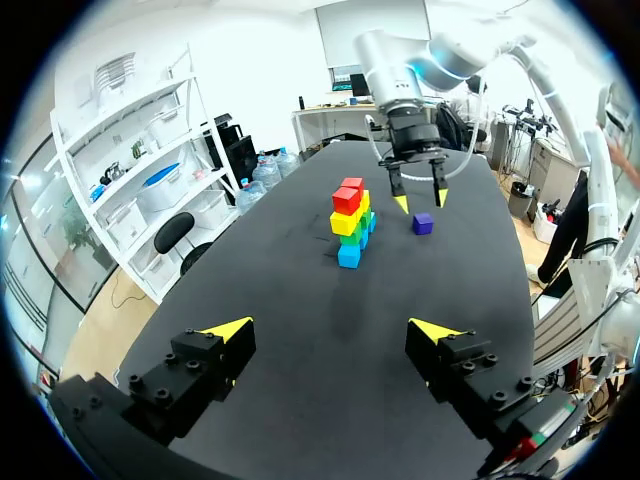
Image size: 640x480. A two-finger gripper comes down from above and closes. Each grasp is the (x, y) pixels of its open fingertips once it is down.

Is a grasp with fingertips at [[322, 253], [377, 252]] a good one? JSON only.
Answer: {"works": false, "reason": "misses"}

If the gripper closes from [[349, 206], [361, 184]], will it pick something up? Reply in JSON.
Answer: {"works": false, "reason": "finger_hits_object"}

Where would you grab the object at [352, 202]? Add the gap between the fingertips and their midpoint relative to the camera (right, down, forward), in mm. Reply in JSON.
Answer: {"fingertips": [[330, 202], [373, 205]], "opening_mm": 72, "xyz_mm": [35, -66, 337]}

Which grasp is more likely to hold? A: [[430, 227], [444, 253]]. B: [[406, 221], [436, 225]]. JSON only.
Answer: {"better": "B", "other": "finger_hits_object"}

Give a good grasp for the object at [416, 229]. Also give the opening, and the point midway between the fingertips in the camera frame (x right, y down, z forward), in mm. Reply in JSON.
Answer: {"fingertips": [[409, 229], [434, 226]], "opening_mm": 55, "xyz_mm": [184, -34, 389]}

